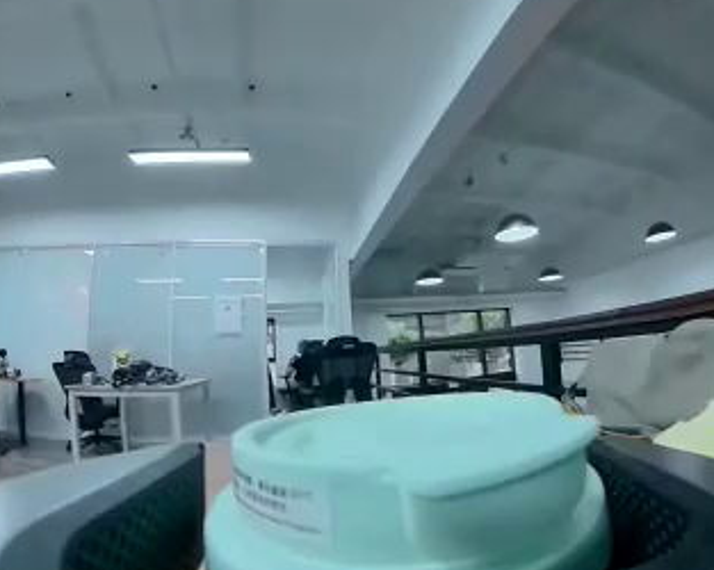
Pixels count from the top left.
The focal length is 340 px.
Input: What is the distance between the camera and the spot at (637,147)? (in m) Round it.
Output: That's 3.79 metres.
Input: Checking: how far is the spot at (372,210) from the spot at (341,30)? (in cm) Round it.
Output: About 173 centimetres apart.
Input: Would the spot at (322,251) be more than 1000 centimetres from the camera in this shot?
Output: Nope
